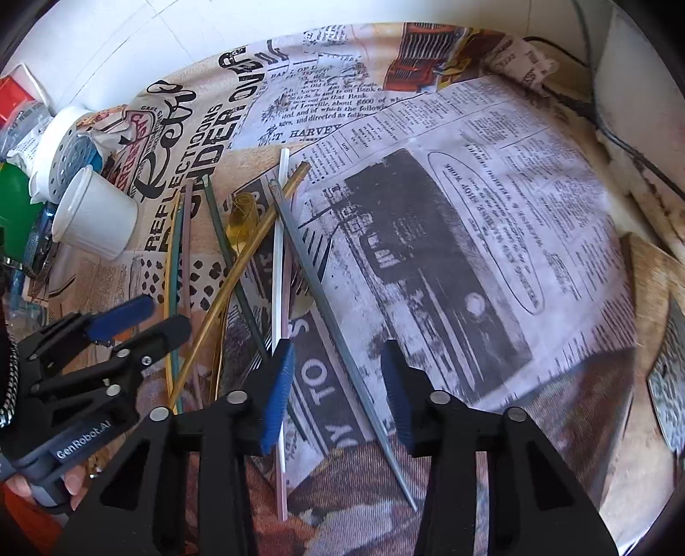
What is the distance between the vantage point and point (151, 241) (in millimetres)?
220

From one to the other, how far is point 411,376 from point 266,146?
21.9 centimetres

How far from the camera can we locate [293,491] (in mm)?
131

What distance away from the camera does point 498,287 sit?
13.6 centimetres

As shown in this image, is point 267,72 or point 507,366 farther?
point 267,72

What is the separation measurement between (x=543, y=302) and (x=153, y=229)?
33.8 centimetres

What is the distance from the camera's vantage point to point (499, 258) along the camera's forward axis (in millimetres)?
140

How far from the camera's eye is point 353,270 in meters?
0.159

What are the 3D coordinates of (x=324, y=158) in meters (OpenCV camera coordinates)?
(-0.008, -0.097, 0.190)

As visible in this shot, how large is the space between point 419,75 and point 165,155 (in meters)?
0.317

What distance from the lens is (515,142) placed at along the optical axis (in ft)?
0.513

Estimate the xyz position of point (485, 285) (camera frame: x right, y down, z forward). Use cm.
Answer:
(8.9, 0.1, 13.8)

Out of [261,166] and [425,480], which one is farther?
[261,166]

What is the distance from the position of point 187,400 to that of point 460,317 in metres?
0.198

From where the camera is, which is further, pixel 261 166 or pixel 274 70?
pixel 274 70

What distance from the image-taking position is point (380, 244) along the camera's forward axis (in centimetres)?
15.9

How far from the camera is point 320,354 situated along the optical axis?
0.498 feet
